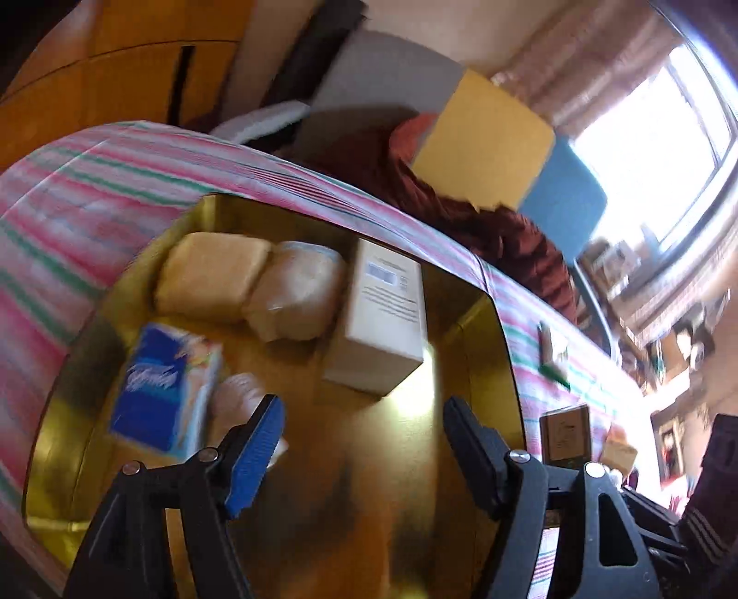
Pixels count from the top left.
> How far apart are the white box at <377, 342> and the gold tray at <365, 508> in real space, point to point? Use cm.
about 10.7 cm
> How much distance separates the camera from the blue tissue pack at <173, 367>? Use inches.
about 5.1 in
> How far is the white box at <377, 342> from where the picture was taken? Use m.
about 0.157 m
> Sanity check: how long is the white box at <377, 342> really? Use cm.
about 10.7 cm
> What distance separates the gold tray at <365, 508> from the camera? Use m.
about 0.150 m
